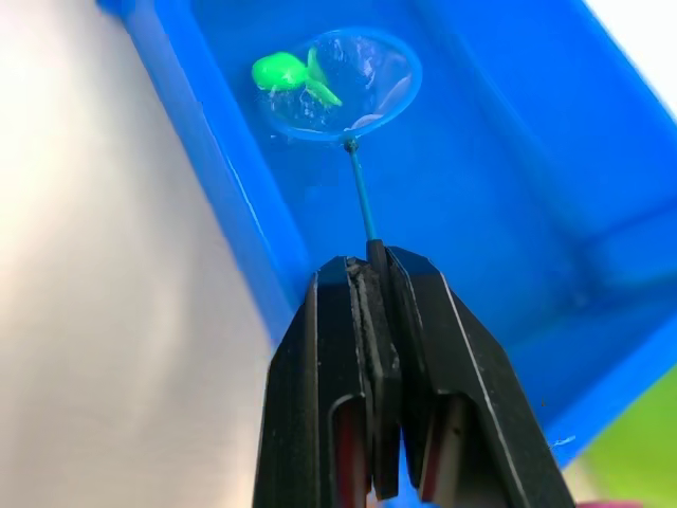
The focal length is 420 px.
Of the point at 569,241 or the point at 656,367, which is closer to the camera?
the point at 656,367

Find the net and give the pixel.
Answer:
(341, 86)

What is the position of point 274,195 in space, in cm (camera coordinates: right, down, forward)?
(-1.6, -1.4, 10.4)

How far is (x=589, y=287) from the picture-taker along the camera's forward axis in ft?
0.67

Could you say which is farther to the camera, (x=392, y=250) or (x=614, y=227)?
(x=614, y=227)

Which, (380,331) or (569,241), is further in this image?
(569,241)

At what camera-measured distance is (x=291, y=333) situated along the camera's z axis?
6.6 centimetres

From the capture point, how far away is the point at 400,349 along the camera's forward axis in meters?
0.07

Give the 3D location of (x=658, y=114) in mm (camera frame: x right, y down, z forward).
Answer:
(132, -56, 168)

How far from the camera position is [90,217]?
0.584 feet

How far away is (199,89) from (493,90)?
169 mm

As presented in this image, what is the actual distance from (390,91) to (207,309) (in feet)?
0.40

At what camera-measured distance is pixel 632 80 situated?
0.17 m

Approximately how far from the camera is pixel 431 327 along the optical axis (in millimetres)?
64

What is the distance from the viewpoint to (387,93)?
0.18 metres

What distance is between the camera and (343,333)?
0.06m

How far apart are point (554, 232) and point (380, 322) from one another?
180 mm
